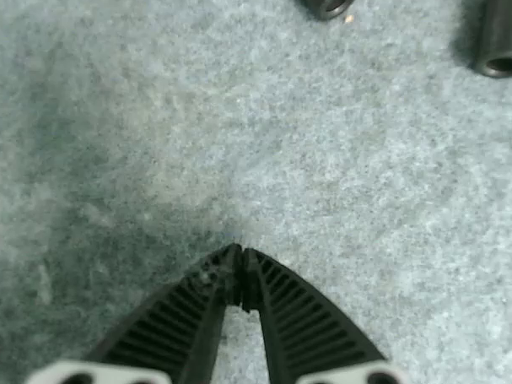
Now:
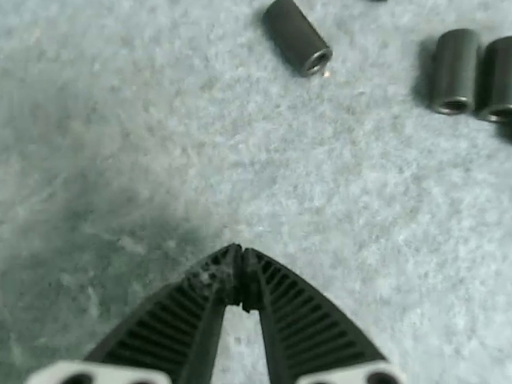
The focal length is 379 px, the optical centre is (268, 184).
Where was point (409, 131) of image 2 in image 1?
[446, 94]
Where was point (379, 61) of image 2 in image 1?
[413, 6]
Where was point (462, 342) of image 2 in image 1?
[496, 354]
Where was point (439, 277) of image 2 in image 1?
[472, 274]
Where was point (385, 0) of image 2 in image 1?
out of view
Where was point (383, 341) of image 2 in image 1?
[400, 347]
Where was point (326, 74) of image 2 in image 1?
[349, 19]
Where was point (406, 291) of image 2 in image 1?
[431, 289]
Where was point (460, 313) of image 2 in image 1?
[496, 318]
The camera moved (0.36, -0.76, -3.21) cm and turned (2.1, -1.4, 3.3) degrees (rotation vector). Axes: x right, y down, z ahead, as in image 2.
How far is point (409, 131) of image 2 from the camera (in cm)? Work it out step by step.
In image 1: (446, 94)
Lens distortion: small
With the camera's turn undone = (446, 94) rotated by (-2.1, 1.4, -3.3) degrees = (451, 97)
Shift in x = 451 − 409 = 42 px
Pixels from centre = 451 − 268 = 183 px
Depth = (focal length × move right − pixels from centre × move ahead) ÷ shift = (379 × 0.36 − 183 × (-3.21)) ÷ 42 = (136.44 − (-587.43)) ÷ 42 = 723.87 ÷ 42 = 17.2 cm
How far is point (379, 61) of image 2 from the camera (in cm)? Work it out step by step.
In image 1: (413, 6)
Lens distortion: small
With the camera's turn undone = (413, 6) rotated by (-2.1, 1.4, -3.3) degrees = (411, 13)
Shift in y = 13 − 61 = -48 px
Pixels from centre = 13 − 184 = -171 px
Depth = (focal length × move down − pixels from centre × move ahead) ÷ shift = (379 × (-0.76) − (-171) × (-3.21)) ÷ (-48) = (-288.04 − 548.91) ÷ (-48) = -836.95 ÷ (-48) = 17.4 cm
